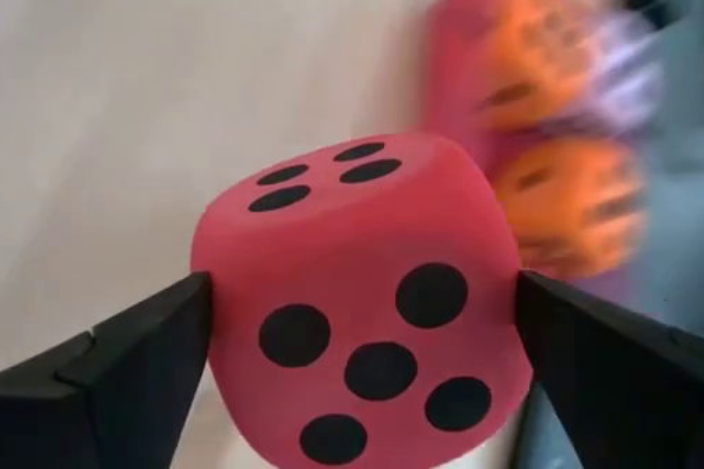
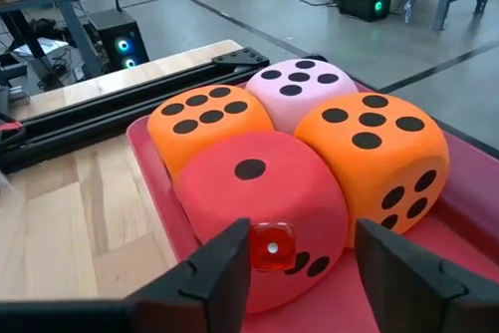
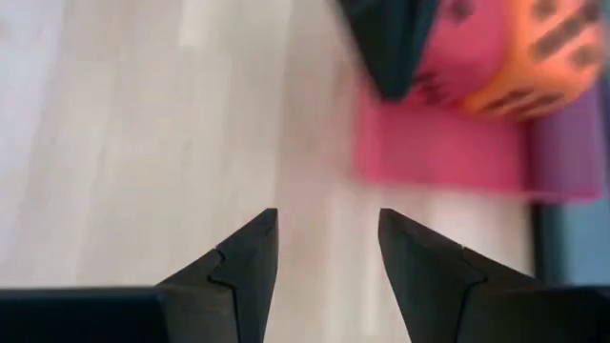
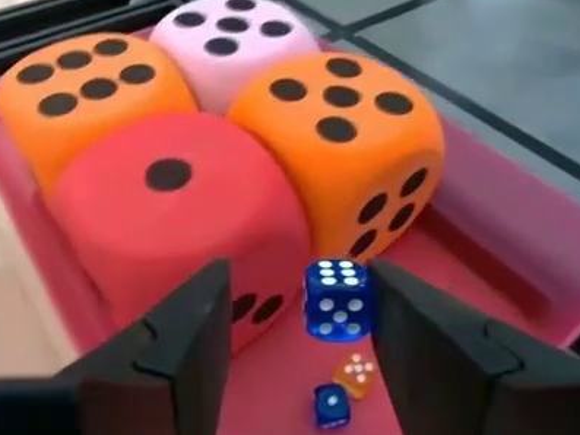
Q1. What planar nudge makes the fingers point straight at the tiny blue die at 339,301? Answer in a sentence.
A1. Jog 0.3 inches to the right and 0.1 inches down.

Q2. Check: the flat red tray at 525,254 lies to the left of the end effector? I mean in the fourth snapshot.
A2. nope

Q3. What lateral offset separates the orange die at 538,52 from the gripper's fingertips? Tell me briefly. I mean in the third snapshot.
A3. 6.3 inches to the right or so.

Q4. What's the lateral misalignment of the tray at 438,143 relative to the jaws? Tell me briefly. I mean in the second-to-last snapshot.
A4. Should be 4.5 inches to the right.

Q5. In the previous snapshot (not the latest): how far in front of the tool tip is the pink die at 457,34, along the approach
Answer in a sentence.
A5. I'd say 5.4 inches.

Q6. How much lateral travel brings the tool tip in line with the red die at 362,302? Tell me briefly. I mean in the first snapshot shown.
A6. Close to 0.1 inches to the left.

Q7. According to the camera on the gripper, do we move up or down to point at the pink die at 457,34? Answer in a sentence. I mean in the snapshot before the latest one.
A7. It's up.

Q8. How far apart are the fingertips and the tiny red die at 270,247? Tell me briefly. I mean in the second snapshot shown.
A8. Roughly 0.6 inches.

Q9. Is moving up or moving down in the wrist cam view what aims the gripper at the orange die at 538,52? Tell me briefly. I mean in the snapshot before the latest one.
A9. Up from the camera's view.

